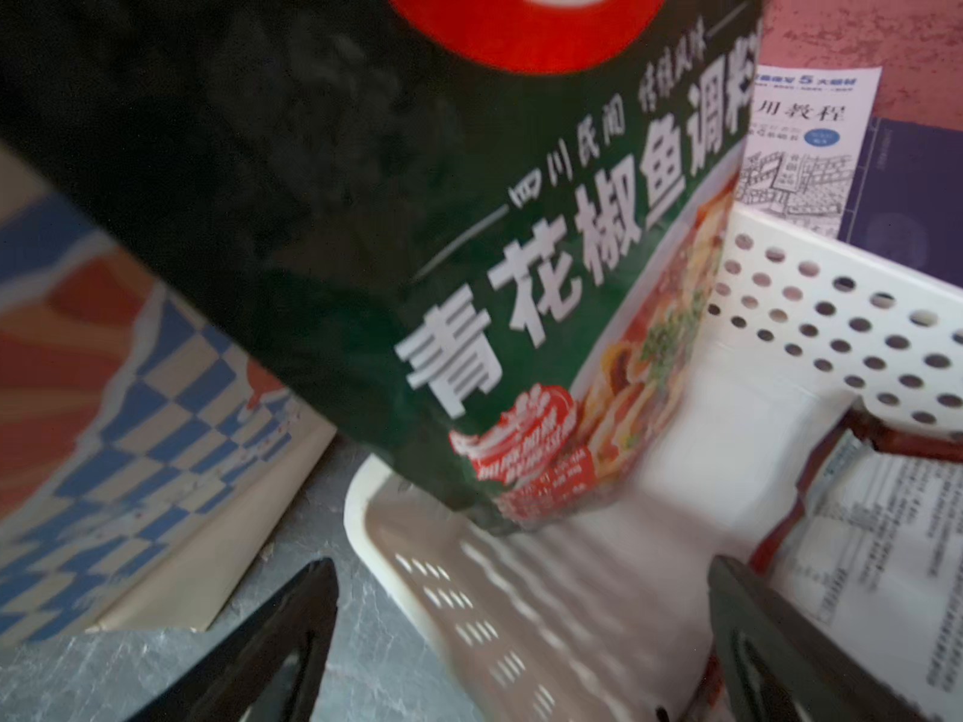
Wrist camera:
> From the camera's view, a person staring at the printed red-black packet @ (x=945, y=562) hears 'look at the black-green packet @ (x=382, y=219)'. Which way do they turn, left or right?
Left
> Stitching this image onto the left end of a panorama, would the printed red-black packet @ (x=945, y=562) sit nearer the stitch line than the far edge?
Yes
